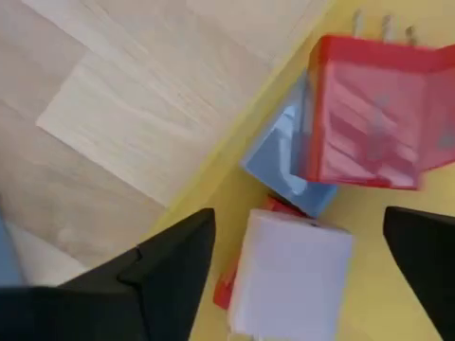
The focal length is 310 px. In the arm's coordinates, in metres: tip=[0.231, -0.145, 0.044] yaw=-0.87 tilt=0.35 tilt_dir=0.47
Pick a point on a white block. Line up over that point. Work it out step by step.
White block: at (290, 275)
Where the gripper would land: (298, 216)
Error right in the picture ≈ -0.004 m
Error up in the picture ≈ -0.020 m
Picture right, in the arm's axes = (cos(yaw), sin(yaw)) = (cos(-0.87), sin(-0.87)) = (0.645, -0.764)
Picture up, in the arm's axes = (-sin(yaw), cos(yaw)) = (0.764, 0.645)
Move = error right × picture right + error up × picture up = -0.004 × (0.645, -0.764) + (-0.020) × (0.764, 0.645) = (-0.018, -0.010) m
Target = tip + move = (0.231, -0.145) + (-0.018, -0.010) = (0.213, -0.155) m
Length of the move = √((-0.018)² + (-0.010)²) = 0.021 m
Already lined up (within 0.02 m)? 0.021 ≥ 0.02, so no
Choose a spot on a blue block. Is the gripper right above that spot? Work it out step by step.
Blue block: at (281, 162)
Where the gripper would land: (298, 216)
Error right in the picture ≈ -0.005 m
Error up in the picture ≈ 0.022 m
Picture right, in the arm's axes = (cos(yaw), sin(yaw)) = (cos(-0.87), sin(-0.87)) = (0.645, -0.764)
Picture up, in the arm's axes = (-sin(yaw), cos(yaw)) = (0.764, 0.645)
Move = error right × picture right + error up × picture up = -0.005 × (0.645, -0.764) + 0.022 × (0.764, 0.645) = (0.014, 0.018) m
Target = tip + move = (0.231, -0.145) + (0.014, 0.018) = (0.245, -0.127) m
Length of the move = √(0.014² + 0.018²) = 0.023 m
Lined up (within 0.02 m)? 0.023 ≥ 0.02, so no
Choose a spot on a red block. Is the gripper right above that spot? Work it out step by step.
Red block: at (385, 113)
Where the gripper would land: (298, 216)
Error right in the picture ≈ 0.030 m
Error up in the picture ≈ 0.040 m
Picture right, in the arm's axes = (cos(yaw), sin(yaw)) = (cos(-0.87), sin(-0.87)) = (0.645, -0.764)
Picture up, in the arm's axes = (-sin(yaw), cos(yaw)) = (0.764, 0.645)
Move = error right × picture right + error up × picture up = 0.030 × (0.645, -0.764) + 0.040 × (0.764, 0.645) = (0.050, 0.003) m
Target = tip + move = (0.231, -0.145) + (0.050, 0.003) = (0.281, -0.142) m
Length of the move = √(0.050² + 0.003²) = 0.050 m
Lined up (within 0.02 m)? 0.050 ≥ 0.02, so no
